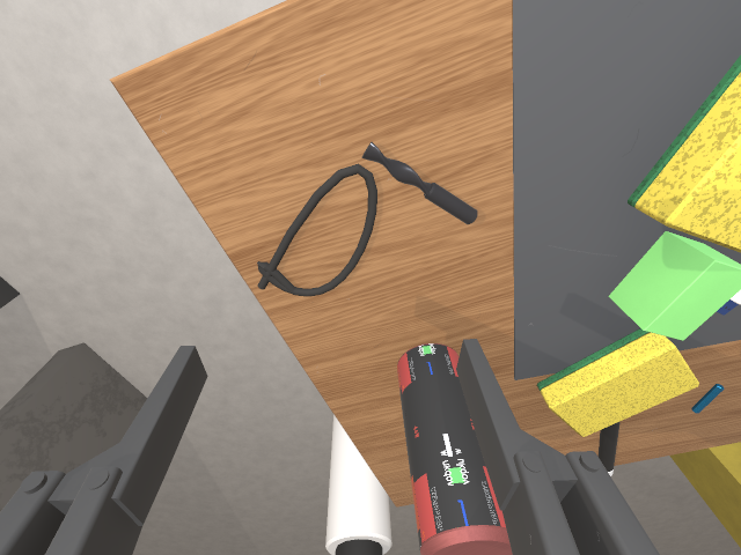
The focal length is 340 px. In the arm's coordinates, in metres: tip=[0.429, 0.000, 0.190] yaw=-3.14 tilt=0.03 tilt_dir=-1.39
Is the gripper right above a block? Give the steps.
Block: at (677, 286)
Spot straight below the gripper: (342, 230)
Offset right in the picture: about 0.206 m
Offset up in the picture: about -0.023 m
Picture right, in the arm's axes = (cos(yaw), sin(yaw)) = (cos(-3.14), sin(-3.14)) = (-1.000, -0.002)
Picture up, in the arm's axes = (-sin(yaw), cos(yaw)) = (0.002, -1.000)
Move = offset right * picture right + offset up * picture up = 0.206 * (-1.000, -0.002) + (-0.023) * (0.002, -1.000) = (-0.206, 0.023) m
Goal = tip + move = (0.429, 0.000) + (-0.206, 0.023) = (0.223, 0.023) m
Length of the move = sqrt((-0.206)^2 + 0.023^2) = 0.207 m
Lined up (within 0.02 m)? 0.207 >= 0.02, so no
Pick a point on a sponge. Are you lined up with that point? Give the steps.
Sponge: at (617, 382)
Spot straight below the gripper: (342, 230)
Offset right in the picture: about 0.215 m
Offset up in the picture: about -0.122 m
Picture right, in the arm's axes = (cos(yaw), sin(yaw)) = (cos(-3.14), sin(-3.14)) = (-1.000, -0.002)
Picture up, in the arm's axes = (-sin(yaw), cos(yaw)) = (0.002, -1.000)
Move = offset right * picture right + offset up * picture up = 0.215 * (-1.000, -0.002) + (-0.122) * (0.002, -1.000) = (-0.215, 0.122) m
Goal = tip + move = (0.429, 0.000) + (-0.215, 0.122) = (0.214, 0.122) m
Length of the move = sqrt((-0.215)^2 + 0.122^2) = 0.247 m
Lined up (within 0.02 m)? 0.247 >= 0.02, so no
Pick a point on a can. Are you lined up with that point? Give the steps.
Can: at (446, 459)
Spot straight below the gripper: (342, 230)
Offset right in the picture: about 0.059 m
Offset up in the picture: about -0.099 m
Picture right, in the arm's axes = (cos(yaw), sin(yaw)) = (cos(-3.14), sin(-3.14)) = (-1.000, -0.002)
Picture up, in the arm's axes = (-sin(yaw), cos(yaw)) = (0.002, -1.000)
Move = offset right * picture right + offset up * picture up = 0.059 * (-1.000, -0.002) + (-0.099) * (0.002, -1.000) = (-0.059, 0.099) m
Goal = tip + move = (0.429, 0.000) + (-0.059, 0.099) = (0.370, 0.099) m
Length of the move = sqrt((-0.059)^2 + 0.099^2) = 0.115 m
Lined up (within 0.02 m)? 0.115 >= 0.02, so no
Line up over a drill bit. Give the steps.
Drill bit: at (430, 189)
Spot straight below the gripper: (342, 230)
Offset right in the picture: about 0.051 m
Offset up in the picture: about 0.029 m
Picture right, in the arm's axes = (cos(yaw), sin(yaw)) = (cos(-3.14), sin(-3.14)) = (-1.000, -0.002)
Picture up, in the arm's axes = (-sin(yaw), cos(yaw)) = (0.002, -1.000)
Move = offset right * picture right + offset up * picture up = 0.051 * (-1.000, -0.002) + 0.029 * (0.002, -1.000) = (-0.051, -0.029) m
Goal = tip + move = (0.429, 0.000) + (-0.051, -0.029) = (0.378, -0.029) m
Length of the move = sqrt((-0.051)^2 + (-0.029)^2) = 0.059 m
Lined up to begin with (within 0.02 m)? 0.059 >= 0.02, so no
